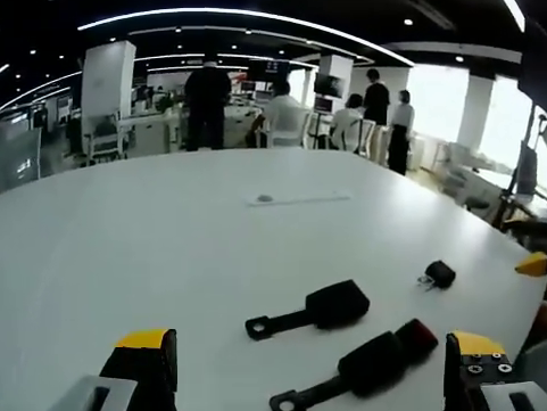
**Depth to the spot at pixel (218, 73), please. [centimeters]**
About 248.5cm from the camera.

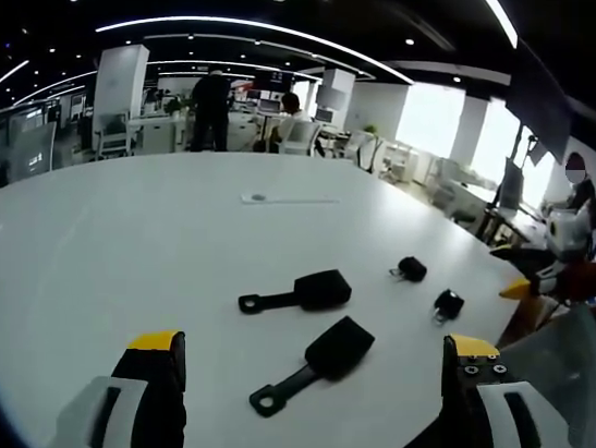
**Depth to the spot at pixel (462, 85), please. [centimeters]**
About 334.6cm from the camera.

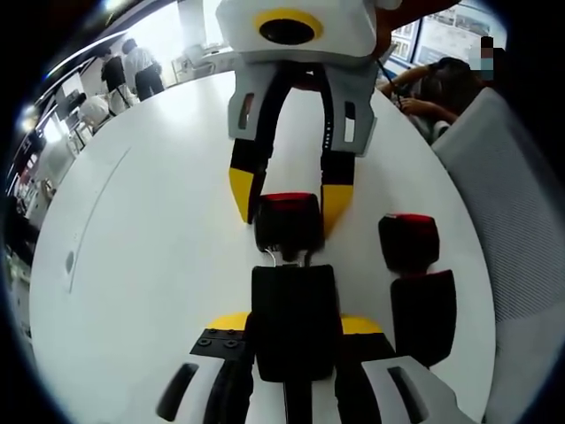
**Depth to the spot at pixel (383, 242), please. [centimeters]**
About 13.7cm from the camera.

